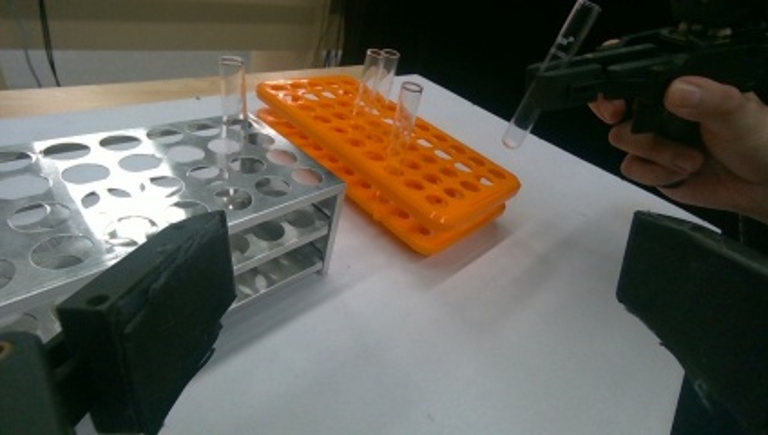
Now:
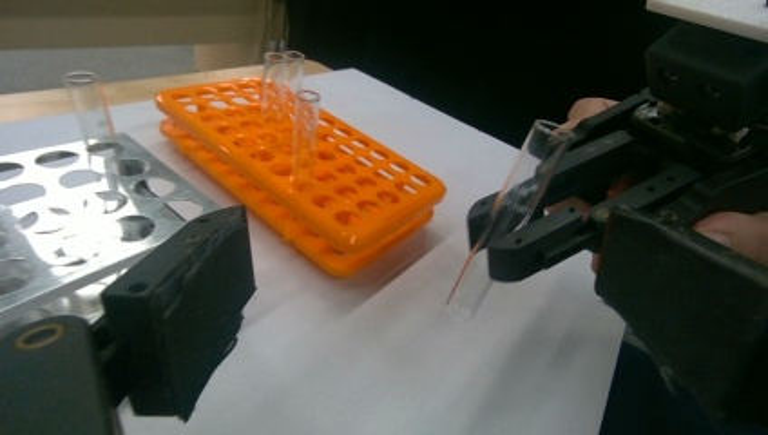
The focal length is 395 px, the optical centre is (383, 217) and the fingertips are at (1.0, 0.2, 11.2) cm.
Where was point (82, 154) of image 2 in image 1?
[221, 127]
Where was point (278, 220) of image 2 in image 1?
[366, 201]
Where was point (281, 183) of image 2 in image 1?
[376, 167]
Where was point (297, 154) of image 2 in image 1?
[389, 143]
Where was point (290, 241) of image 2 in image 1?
[379, 221]
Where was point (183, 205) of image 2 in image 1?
[295, 179]
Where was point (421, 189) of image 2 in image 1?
[498, 182]
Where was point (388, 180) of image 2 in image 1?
[467, 172]
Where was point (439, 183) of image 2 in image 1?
[514, 179]
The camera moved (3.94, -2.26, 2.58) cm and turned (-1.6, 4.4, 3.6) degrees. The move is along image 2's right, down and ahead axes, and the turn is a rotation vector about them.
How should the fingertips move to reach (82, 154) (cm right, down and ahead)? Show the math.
Same point in image 1: (221, 127)
Lens distortion: small
Corrected for the turn = (221, 127) rotated by (1.6, -4.4, -3.6) degrees = (177, 124)
Parallax in x = 177 - 82 = 95 px
Pixels from centre = 177 - 383 = -206 px
Depth = (focal length * move right - pixels from centre * move ahead) / parallax = (395 * 3.94 - (-206) * 2.58) / 95 = (1556.3 - (-531.48)) / 95 = 2087.78 / 95 = 22.0 cm
Right of the camera: about -17.0 cm
Down from the camera: about -3.5 cm
From the fingertips = (right, down, depth) - fingertips = (-17.0, -3.5, 22.0) - (1.0, 0.2, 11.2) = (-18.0, -3.7, 10.8) cm
Between the fingers? no
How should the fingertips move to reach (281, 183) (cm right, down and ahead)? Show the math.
Same point in image 1: (376, 167)
Lens distortion: small
Corrected for the turn = (376, 167) rotated by (1.6, -4.4, -3.6) degrees = (342, 157)
Parallax in x = 342 - 281 = 61 px
Pixels from centre = 342 - 383 = -41 px
Depth = (focal length * move right - pixels from centre * move ahead) / parallax = (395 * 3.94 - (-41) * 2.58) / 61 = (1556.3 - (-105.78)) / 61 = 1662.08 / 61 = 27.2 cm
Right of the camera = (x - centre x) * depth / focal length = (281 - 383) * 27.2 / 395 = -7.0 cm
Down from the camera = (y - centre y) * depth / focal length = (183 - 217) * 27.2 / 395 = -2.3 cm
From the fingertips = (right, down, depth) - fingertips = (-7.0, -2.3, 27.2) - (1.0, 0.2, 11.2) = (-8.0, -2.5, 16.0) cm
Between the fingers? no
